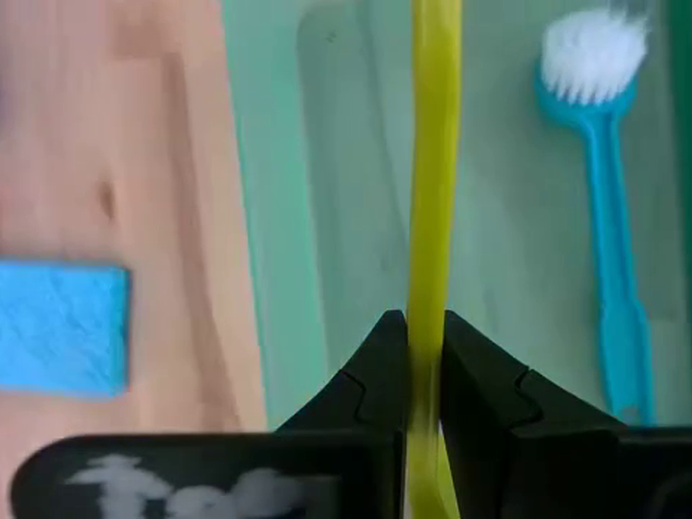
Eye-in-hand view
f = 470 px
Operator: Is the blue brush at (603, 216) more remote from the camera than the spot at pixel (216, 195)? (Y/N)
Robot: N
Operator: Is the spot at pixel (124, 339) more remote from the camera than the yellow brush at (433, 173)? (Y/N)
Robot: Y
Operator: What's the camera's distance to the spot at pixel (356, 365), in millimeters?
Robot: 77 mm
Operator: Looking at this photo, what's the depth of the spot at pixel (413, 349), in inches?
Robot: 3.6 in
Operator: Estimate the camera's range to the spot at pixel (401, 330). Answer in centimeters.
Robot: 9.1 cm
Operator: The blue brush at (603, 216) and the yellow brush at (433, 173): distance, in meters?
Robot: 0.129 m
